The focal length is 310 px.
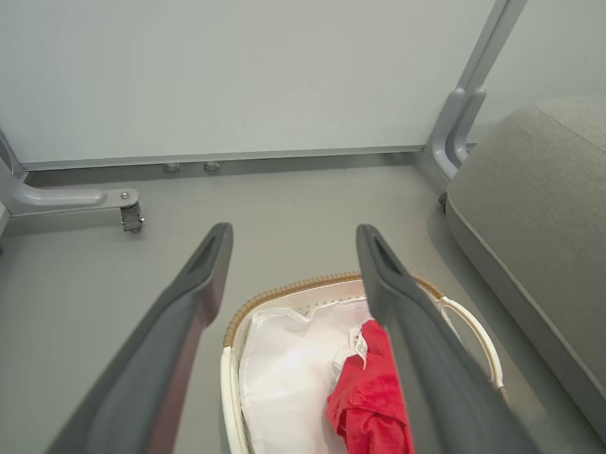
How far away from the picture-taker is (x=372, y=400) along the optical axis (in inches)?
12.42

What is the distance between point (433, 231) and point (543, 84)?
0.496 m

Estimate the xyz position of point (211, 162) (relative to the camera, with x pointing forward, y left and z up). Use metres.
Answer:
(0.734, 0.222, 0.158)

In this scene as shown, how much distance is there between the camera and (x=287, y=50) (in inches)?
21.61

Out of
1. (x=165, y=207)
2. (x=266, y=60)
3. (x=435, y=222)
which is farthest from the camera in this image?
(x=435, y=222)

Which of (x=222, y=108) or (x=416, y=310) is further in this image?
(x=222, y=108)

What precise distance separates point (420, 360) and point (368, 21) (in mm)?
640

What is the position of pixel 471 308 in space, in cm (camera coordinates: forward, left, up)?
(59.2, -31.5, -15.2)

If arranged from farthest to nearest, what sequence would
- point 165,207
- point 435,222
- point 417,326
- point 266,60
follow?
point 435,222, point 165,207, point 266,60, point 417,326

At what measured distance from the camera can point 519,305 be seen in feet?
1.673

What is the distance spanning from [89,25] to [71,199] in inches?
11.22

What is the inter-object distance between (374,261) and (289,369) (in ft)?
1.230

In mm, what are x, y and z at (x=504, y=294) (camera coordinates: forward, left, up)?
(538, -342, -114)

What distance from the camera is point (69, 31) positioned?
0.431m

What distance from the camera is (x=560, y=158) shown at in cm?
42.9

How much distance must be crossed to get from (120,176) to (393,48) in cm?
65.1

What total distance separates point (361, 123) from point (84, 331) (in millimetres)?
675

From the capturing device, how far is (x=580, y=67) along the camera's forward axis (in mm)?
774

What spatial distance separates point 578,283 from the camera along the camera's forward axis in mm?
413

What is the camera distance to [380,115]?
0.713 m

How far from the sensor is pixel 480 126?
2.738 ft

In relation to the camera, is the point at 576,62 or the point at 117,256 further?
the point at 576,62

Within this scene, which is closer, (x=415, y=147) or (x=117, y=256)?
(x=117, y=256)
